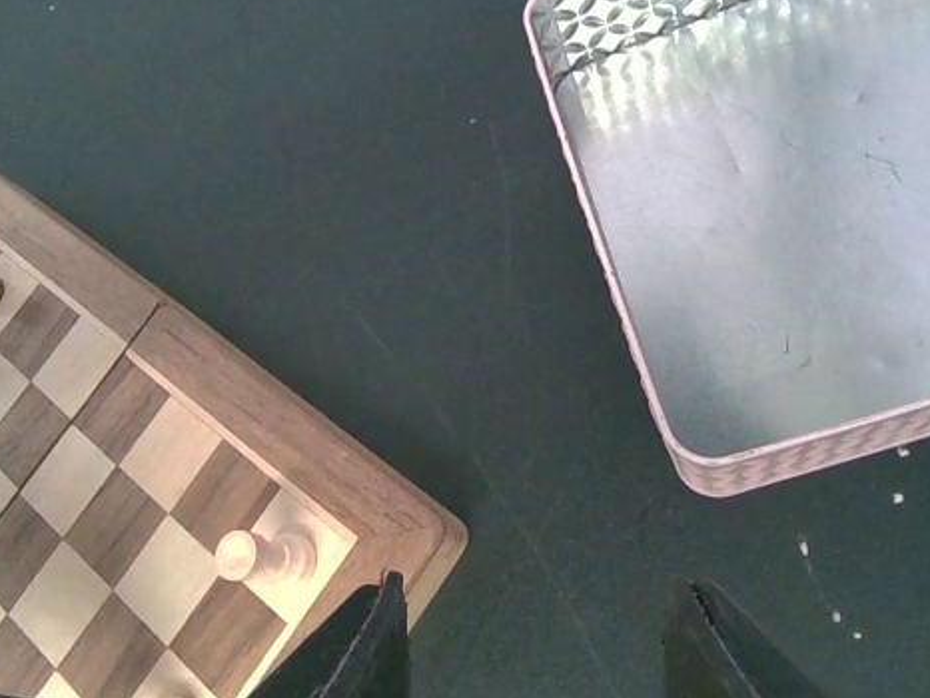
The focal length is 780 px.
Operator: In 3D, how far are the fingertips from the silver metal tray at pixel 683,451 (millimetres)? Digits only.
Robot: 111
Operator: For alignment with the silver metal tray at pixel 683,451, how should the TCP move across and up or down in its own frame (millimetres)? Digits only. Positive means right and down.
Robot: [39, 37]
